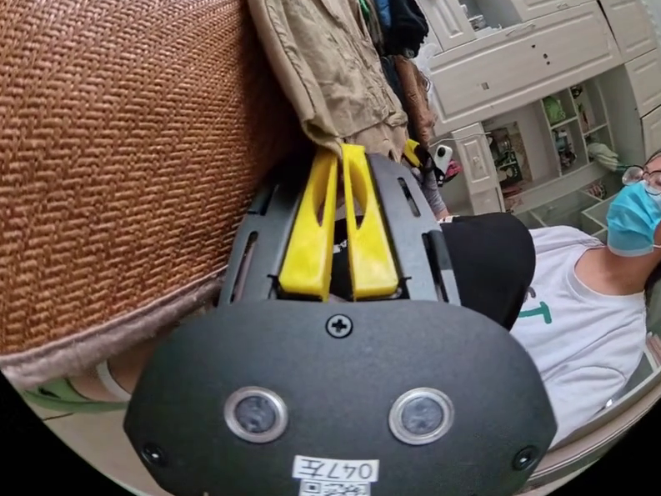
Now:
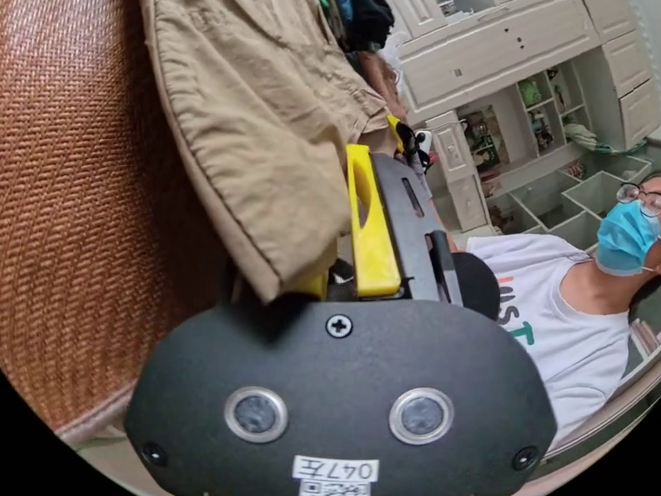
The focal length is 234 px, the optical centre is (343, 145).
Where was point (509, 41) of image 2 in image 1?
[536, 57]
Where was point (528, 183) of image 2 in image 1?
[550, 202]
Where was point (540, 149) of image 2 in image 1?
[562, 168]
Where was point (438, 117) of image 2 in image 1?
[464, 128]
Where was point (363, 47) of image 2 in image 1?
[398, 51]
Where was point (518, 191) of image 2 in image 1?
[539, 209]
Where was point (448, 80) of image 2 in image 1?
[476, 93]
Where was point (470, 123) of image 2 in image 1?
[495, 139]
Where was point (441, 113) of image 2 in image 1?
[467, 125]
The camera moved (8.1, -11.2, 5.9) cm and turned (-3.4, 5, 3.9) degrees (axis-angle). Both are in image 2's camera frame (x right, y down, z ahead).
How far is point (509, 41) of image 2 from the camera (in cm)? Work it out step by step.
Match in image 1: (536, 57)
Lens distortion: too large to triangulate
Depth by eye ≈ 213.8 cm
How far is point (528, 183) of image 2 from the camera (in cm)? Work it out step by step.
Match in image 1: (550, 202)
Lens distortion: too large to triangulate
Depth by eye ≈ 318.0 cm
